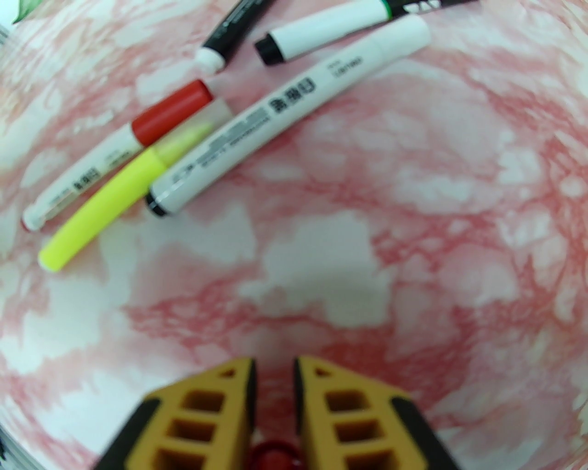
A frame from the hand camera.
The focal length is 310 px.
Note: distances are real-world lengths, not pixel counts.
the spot at pixel (33, 176) distance from the spot at pixel (286, 391): 214 millimeters
the spot at pixel (68, 26) distance from the spot at pixel (489, 169): 390 millimeters
the spot at pixel (189, 268) distance from the spot at pixel (483, 329): 117 millimeters
deeper of the spot at pixel (489, 169) and the spot at pixel (68, 26): the spot at pixel (68, 26)
